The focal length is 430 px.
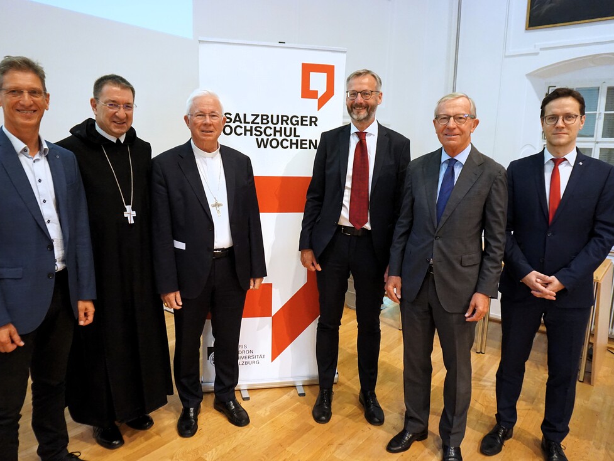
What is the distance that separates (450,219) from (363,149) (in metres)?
0.61

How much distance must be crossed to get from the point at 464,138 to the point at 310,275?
1261 mm

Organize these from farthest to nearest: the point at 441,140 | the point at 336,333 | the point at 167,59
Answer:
the point at 167,59 > the point at 336,333 > the point at 441,140

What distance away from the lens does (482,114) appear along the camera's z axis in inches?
179

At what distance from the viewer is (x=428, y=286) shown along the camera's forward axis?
202 cm

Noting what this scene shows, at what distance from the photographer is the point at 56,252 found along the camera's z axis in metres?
1.73

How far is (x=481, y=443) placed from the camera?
7.52ft

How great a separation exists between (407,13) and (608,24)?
78.2 inches

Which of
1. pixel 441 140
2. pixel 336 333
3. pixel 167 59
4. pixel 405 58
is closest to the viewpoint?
pixel 441 140

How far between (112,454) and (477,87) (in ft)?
14.8

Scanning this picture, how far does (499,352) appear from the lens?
3524mm

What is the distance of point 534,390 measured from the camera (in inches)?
115

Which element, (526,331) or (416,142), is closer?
(526,331)

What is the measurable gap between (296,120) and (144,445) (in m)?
1.96

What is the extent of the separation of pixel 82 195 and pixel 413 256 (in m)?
1.50

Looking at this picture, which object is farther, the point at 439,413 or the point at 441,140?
the point at 439,413

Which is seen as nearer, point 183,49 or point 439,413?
point 439,413

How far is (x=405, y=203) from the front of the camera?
2103mm

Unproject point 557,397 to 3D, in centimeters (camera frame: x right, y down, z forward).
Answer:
(122, 82, 213)

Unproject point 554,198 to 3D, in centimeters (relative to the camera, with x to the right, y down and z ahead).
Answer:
(116, -15, 204)

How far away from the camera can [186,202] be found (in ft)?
7.00

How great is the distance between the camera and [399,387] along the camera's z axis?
2.89 metres

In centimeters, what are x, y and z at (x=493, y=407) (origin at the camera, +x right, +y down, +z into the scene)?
(114, 109, 268)
